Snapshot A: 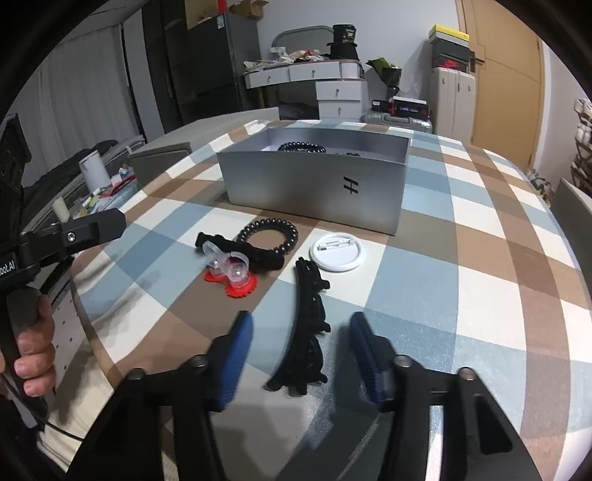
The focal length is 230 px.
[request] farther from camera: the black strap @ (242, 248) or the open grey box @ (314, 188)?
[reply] the open grey box
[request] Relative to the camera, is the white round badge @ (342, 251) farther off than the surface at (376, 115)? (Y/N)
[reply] N
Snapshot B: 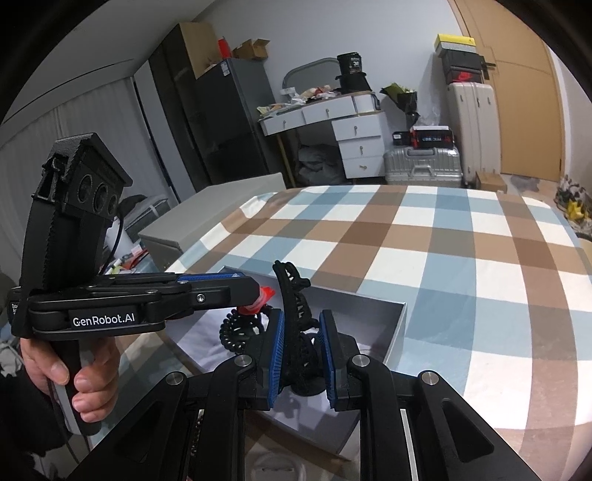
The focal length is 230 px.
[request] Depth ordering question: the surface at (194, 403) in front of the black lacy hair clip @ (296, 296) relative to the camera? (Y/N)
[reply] Y
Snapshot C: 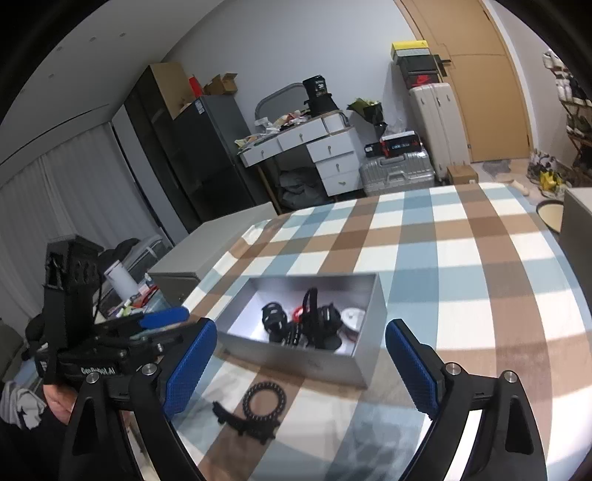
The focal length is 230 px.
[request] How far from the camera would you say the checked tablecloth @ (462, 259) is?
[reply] 25.6 cm
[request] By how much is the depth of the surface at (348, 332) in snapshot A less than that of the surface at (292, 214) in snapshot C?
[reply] 54.1 cm
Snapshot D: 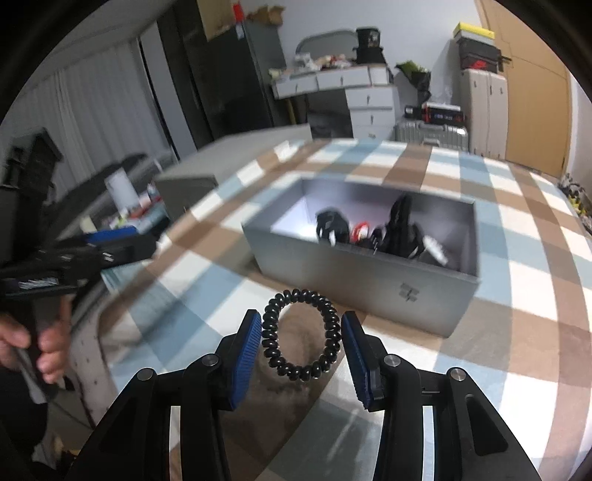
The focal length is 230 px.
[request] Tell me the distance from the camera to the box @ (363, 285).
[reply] 15.2 cm
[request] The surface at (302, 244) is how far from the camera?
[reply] 15.9 cm
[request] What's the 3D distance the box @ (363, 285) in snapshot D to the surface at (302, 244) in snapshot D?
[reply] 5.1 cm
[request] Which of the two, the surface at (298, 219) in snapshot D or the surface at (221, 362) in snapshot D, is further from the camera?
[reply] the surface at (298, 219) in snapshot D
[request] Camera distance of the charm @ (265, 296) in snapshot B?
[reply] 15.7 cm
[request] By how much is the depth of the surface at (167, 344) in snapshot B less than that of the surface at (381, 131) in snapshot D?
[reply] 116.5 cm
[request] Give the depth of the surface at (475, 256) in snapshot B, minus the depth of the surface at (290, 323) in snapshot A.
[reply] 8.2 cm
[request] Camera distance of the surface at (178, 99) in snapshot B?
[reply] 183.0 cm
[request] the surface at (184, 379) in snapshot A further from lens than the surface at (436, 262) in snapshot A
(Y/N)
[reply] N
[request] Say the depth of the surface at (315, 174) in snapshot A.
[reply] 17.7 cm
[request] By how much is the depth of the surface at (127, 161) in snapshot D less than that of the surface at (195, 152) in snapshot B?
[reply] 65.6 cm
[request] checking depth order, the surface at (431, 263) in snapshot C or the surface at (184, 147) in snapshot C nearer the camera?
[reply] the surface at (431, 263) in snapshot C
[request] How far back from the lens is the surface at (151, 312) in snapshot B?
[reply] 8.0 cm
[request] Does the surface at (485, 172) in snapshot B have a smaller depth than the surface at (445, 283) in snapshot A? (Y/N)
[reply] N
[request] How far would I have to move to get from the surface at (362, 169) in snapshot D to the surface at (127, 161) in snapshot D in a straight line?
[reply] 227.9 cm
